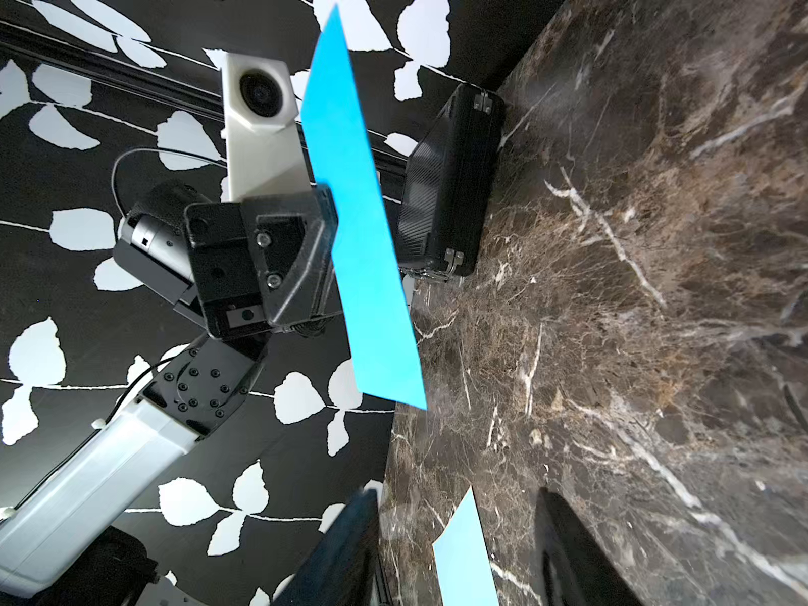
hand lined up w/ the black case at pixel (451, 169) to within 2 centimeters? No
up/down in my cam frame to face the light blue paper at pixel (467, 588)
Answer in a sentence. From the wrist cam's viewpoint, getting the tool on the light blue paper at pixel (467, 588) means going down.
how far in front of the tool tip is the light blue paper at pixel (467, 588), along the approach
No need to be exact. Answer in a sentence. The approach-axis offset between the TCP and the light blue paper at pixel (467, 588) is 12 centimeters.
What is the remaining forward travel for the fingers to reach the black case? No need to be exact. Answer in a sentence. Along where the gripper points, the separation between its tips and the black case is 37 centimeters.
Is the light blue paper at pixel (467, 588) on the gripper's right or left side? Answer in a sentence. Compared with the jaws, the light blue paper at pixel (467, 588) is off to the right.
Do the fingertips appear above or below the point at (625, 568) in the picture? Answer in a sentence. In the picture, the fingertips are above the point at (625, 568).
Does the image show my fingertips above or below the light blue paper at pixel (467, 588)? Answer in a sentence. The fingertips appear above the light blue paper at pixel (467, 588) in the image.
